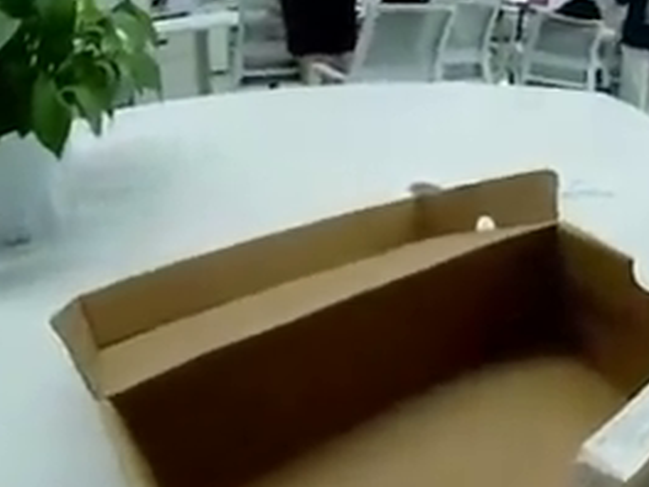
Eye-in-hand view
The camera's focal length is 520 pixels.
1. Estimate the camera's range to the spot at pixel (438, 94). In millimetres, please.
1009 mm.
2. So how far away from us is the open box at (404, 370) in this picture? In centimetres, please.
29.6 cm.
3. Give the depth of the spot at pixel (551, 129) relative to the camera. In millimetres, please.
817 mm.
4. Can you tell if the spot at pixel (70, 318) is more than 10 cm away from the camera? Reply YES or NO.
YES.
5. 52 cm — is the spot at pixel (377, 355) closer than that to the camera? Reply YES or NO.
YES.
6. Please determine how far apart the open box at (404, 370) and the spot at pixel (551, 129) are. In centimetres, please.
67.9 cm.
